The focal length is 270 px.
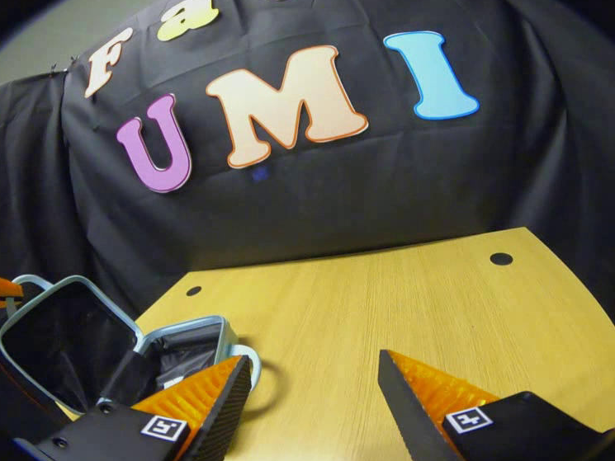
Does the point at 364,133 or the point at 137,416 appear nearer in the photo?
the point at 137,416

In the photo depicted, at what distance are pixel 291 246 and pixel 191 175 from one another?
1.268 feet

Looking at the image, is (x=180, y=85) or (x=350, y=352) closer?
(x=350, y=352)

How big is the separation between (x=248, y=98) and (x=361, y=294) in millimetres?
626

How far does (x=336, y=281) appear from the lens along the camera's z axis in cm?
61.3

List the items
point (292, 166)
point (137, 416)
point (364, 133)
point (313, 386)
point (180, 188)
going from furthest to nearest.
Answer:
point (180, 188) → point (292, 166) → point (364, 133) → point (313, 386) → point (137, 416)

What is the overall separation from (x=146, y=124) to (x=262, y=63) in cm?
42.0

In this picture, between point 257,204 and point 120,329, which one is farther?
point 257,204

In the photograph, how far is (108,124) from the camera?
700 millimetres

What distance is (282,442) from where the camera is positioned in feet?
0.786

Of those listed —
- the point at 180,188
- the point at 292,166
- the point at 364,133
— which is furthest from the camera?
the point at 180,188

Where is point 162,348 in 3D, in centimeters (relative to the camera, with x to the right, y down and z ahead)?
(-32.1, 28.6, 46.3)

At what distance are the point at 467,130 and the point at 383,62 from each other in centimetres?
28.2

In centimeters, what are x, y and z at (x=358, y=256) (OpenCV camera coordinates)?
(13.7, 7.9, 69.5)

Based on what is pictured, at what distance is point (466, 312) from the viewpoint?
1.235ft

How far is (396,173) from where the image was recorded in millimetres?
607

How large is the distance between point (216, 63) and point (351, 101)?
42.1 cm

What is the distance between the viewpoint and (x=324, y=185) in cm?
66.3

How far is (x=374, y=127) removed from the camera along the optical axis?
582 millimetres

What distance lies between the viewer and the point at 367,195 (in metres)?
0.645

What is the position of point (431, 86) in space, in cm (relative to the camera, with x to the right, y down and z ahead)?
(29.6, -40.6, 50.4)

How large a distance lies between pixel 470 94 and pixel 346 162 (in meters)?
0.393

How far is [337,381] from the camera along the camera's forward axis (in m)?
0.334
